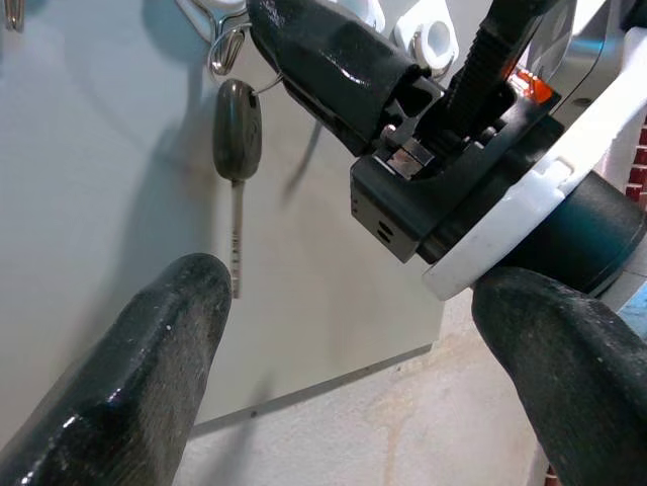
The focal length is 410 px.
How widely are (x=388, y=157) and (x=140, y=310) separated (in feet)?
0.240

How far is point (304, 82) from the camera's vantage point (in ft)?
0.418

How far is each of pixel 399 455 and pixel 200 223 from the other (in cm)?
24.9

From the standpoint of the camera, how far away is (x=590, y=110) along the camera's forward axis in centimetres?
9.1

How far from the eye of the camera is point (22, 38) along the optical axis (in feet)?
0.388

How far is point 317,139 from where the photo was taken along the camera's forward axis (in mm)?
191

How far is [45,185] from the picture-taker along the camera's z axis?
0.130 metres

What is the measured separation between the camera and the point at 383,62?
0.373ft

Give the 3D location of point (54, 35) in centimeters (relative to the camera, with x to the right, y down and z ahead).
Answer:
(-8.2, -6.1, 12.2)

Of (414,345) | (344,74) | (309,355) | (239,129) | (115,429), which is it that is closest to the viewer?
(115,429)

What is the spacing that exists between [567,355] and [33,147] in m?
0.150

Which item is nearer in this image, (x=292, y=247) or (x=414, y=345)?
(x=292, y=247)

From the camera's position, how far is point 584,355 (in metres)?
0.064

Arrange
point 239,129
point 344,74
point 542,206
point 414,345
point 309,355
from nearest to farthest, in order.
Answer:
point 542,206, point 344,74, point 239,129, point 309,355, point 414,345

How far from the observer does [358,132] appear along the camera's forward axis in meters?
0.120

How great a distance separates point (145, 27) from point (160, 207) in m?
0.061

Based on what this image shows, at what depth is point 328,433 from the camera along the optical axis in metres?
0.252

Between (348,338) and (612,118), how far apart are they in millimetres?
179

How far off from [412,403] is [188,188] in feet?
0.773

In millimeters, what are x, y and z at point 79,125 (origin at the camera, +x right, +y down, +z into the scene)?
(-80, -37, 132)

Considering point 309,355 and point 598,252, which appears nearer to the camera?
point 598,252

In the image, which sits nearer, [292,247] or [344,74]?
[344,74]

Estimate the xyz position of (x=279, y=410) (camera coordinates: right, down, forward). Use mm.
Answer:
(-26, 91, 220)
